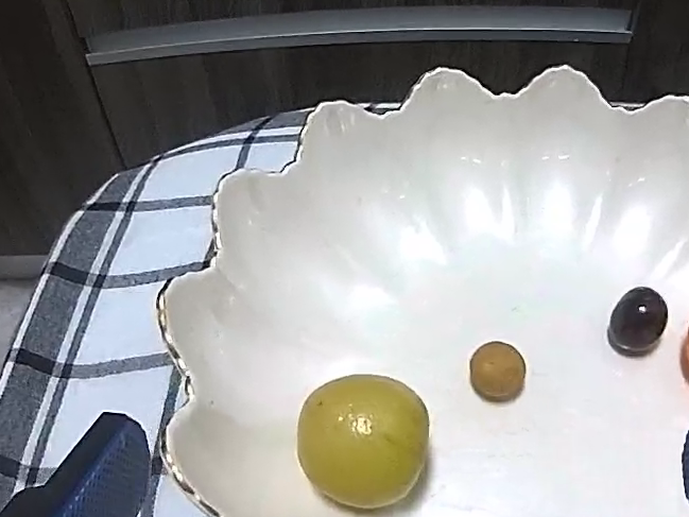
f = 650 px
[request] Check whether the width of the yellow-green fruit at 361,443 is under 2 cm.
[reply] no
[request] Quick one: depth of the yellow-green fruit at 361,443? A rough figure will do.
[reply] 21 cm
